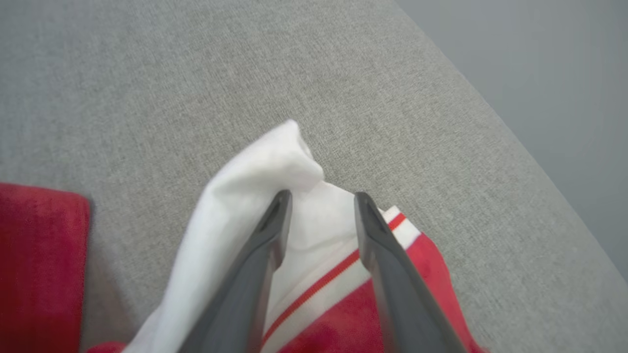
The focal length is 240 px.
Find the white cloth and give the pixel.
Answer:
(255, 186)

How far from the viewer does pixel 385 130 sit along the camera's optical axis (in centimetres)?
13.3

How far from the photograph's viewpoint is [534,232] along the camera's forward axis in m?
0.128

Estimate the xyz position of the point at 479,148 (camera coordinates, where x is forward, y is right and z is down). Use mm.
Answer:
(140, 98, -15)

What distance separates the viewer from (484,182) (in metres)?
0.132

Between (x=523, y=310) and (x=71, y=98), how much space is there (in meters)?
0.258

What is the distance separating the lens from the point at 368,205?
0.320ft

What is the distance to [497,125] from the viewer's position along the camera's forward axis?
15.7 centimetres

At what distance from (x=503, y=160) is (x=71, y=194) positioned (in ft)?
0.743

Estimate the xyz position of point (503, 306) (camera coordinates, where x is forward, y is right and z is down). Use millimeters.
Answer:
(112, 91, 63)

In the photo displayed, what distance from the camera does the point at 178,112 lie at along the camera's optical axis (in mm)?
126

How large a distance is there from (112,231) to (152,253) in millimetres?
22

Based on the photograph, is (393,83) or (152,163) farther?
(393,83)

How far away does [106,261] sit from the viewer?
4.08 inches

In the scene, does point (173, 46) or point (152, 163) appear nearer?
point (152, 163)

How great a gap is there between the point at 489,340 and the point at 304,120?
0.137m

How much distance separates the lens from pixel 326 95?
13.6 cm
